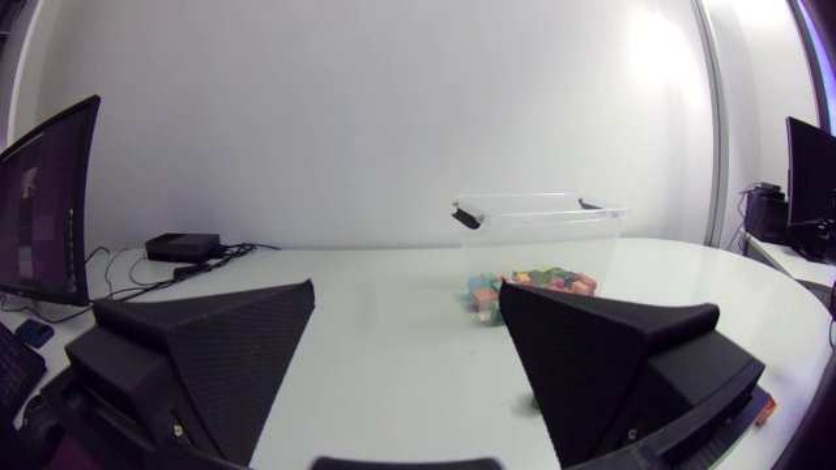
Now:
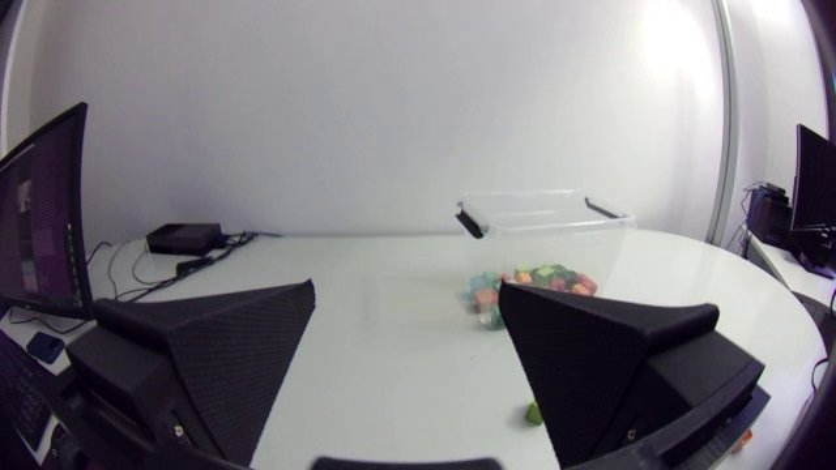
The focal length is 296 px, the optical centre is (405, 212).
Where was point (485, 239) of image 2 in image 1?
[481, 231]
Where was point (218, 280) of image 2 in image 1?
[216, 284]
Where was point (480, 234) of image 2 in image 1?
[476, 224]
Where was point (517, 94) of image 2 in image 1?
[510, 107]
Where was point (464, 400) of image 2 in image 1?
[465, 391]
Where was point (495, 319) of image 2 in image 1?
[494, 315]
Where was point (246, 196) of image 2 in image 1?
[246, 207]
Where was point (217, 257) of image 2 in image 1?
[215, 265]
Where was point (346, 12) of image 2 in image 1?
[347, 30]
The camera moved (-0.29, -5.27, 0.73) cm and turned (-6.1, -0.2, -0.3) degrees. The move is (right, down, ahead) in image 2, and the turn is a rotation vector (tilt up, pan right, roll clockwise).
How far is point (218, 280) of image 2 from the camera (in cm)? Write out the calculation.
Same point in image 1: (216, 284)
Lens distortion: too large to triangulate
Estimated depth ~ 55.2 cm
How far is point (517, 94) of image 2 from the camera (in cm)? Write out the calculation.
Same point in image 1: (510, 107)
Lens distortion: too large to triangulate
Estimated depth ~ 70.3 cm
